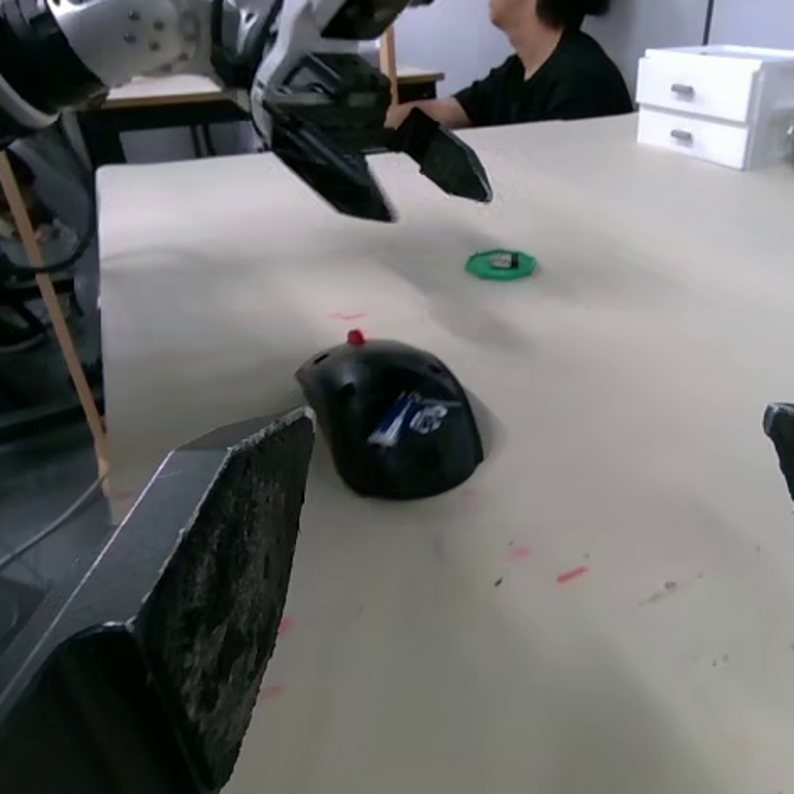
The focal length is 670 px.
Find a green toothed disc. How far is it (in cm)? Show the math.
Location: (502, 263)
Edge pixels: (466, 264), (537, 264)
Apparent size = 537 - 466 = 71 px
Real size ≈ 4.7 cm
Depth = focal length · real size / apparent size = 670 · 4.7 / 71 = 44.4 cm
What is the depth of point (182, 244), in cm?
51.1
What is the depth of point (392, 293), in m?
0.419
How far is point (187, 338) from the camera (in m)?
0.374
